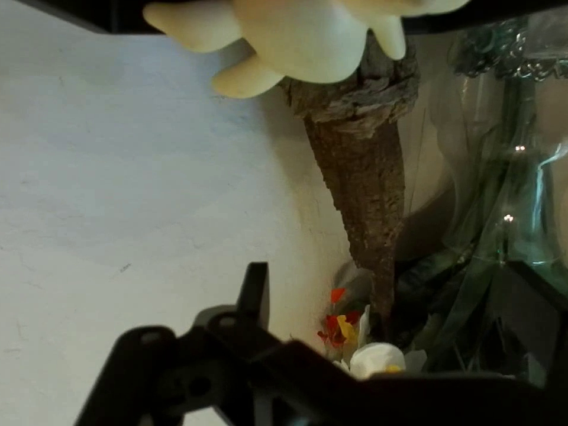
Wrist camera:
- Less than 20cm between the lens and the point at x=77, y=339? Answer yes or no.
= No
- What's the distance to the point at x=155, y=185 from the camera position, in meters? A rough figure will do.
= 0.30
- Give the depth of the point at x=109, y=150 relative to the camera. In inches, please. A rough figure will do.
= 11
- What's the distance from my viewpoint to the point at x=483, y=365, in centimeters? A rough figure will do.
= 32
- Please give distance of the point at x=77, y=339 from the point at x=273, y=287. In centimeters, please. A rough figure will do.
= 15
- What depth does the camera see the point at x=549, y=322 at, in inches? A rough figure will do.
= 5
